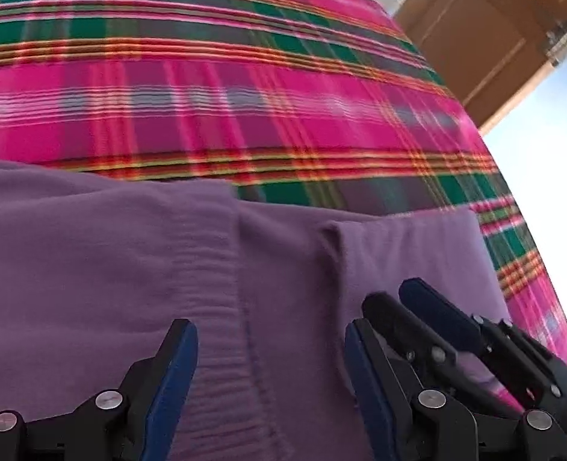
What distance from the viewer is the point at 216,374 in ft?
0.452

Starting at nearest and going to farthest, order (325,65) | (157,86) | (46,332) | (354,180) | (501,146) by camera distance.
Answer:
(46,332) → (157,86) → (354,180) → (325,65) → (501,146)

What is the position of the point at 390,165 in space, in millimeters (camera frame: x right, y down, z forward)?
(95, -58, 320)

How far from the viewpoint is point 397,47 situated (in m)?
0.503

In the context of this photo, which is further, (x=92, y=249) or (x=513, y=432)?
(x=92, y=249)

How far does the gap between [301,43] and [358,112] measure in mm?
108

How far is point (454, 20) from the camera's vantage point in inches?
48.89

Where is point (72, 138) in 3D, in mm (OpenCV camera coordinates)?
(-130, -57, 199)

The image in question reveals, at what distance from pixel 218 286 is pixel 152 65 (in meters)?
0.199

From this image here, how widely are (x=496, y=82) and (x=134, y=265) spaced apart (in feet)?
4.103

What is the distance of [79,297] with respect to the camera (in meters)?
0.130

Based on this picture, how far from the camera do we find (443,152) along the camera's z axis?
38.4 cm

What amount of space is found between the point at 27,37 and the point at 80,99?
3.86 inches

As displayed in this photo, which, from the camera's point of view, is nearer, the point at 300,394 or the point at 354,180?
the point at 300,394

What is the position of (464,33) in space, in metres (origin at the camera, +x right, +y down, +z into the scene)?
(0.709, -0.765, 1.179)

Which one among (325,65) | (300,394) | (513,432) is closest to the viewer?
(513,432)

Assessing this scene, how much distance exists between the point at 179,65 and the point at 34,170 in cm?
16.7

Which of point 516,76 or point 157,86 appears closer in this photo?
point 157,86

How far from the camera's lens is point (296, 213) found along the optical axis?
8.64 inches

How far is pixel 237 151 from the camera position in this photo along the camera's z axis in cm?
24.9

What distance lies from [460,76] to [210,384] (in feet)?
4.579

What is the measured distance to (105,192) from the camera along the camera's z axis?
5.72 inches

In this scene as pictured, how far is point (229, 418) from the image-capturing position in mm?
130
